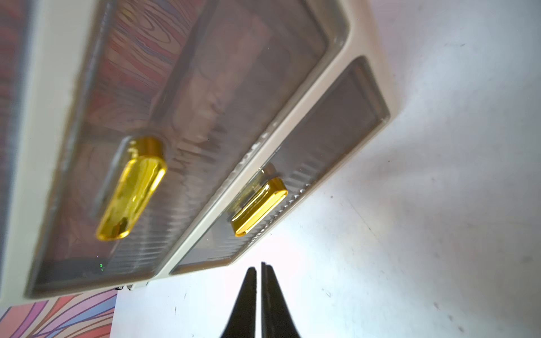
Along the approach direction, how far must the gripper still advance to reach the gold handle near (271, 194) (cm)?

3.9 cm

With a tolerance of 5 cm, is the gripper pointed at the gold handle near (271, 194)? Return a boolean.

True

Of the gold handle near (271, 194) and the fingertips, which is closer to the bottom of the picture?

The fingertips

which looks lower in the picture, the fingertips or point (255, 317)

Point (255, 317)

